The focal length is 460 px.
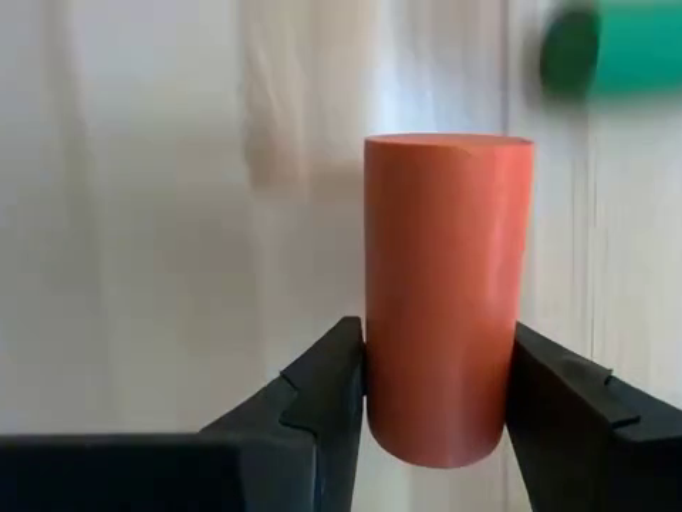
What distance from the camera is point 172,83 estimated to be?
0.129 meters

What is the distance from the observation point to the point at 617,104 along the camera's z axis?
13.6 centimetres

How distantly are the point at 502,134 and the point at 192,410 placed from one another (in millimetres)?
124

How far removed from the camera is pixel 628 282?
0.472 feet

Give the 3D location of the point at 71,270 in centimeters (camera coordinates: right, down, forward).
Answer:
(-7.4, 0.4, 13.5)

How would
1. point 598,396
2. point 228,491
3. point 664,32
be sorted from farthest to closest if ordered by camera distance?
point 664,32
point 598,396
point 228,491

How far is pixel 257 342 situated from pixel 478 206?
0.297ft

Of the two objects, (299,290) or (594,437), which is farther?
(299,290)

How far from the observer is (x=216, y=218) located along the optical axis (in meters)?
0.135

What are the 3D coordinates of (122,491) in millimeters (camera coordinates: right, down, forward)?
(-17, 19, 39)

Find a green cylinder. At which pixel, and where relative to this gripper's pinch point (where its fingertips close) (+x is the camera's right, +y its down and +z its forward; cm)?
(678,46), offset (6.4, -7.2, 0.1)

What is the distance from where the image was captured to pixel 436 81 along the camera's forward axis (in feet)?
0.434

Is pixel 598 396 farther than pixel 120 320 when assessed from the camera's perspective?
No

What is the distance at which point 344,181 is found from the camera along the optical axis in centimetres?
13.5

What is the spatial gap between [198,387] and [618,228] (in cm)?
14.1

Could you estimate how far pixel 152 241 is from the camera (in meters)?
0.135

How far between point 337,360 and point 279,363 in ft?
0.208

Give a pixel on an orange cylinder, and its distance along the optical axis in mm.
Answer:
[448,297], 74 mm

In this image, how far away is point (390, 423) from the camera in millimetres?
86
